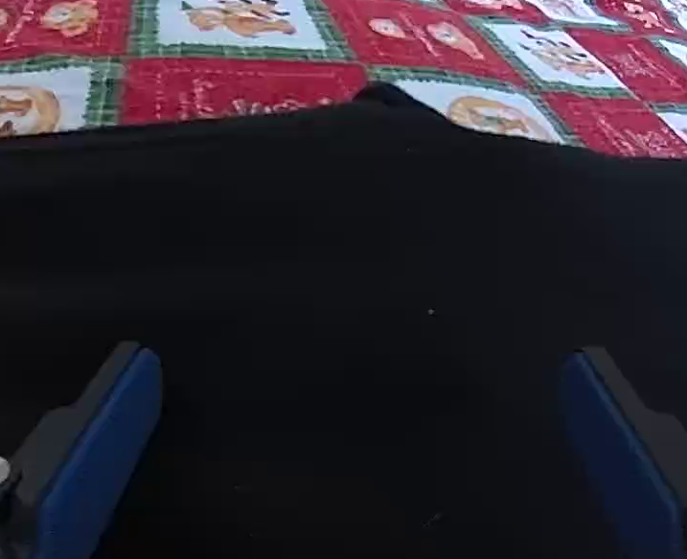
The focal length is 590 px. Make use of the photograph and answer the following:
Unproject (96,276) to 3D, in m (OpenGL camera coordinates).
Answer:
(-0.058, -0.001, -0.129)

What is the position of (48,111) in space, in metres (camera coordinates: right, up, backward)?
(-0.101, 0.054, -0.175)

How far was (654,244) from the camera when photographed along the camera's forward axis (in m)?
0.17

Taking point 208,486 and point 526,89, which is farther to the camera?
point 526,89

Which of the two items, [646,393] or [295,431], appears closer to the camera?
[295,431]

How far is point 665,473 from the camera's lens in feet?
0.24

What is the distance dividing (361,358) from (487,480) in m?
0.04

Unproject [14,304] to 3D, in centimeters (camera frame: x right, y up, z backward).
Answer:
(-7.5, -0.8, -12.0)

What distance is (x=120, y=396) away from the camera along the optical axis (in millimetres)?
97

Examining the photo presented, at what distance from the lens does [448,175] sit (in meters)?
0.16

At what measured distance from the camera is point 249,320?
131mm

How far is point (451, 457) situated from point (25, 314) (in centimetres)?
9.9

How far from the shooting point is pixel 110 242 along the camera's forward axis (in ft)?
0.44

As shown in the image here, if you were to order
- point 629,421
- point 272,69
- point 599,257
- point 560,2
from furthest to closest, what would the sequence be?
point 560,2 > point 272,69 > point 599,257 > point 629,421

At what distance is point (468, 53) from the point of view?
0.28 metres

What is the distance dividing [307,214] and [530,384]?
0.07 m

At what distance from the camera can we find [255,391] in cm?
12.2

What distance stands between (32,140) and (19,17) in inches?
4.70

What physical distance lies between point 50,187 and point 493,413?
12.3 centimetres

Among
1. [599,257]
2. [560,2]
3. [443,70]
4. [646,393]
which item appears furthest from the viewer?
[560,2]

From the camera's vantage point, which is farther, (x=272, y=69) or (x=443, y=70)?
(x=443, y=70)

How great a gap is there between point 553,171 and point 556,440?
8.8 cm

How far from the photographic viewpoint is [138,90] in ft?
0.63
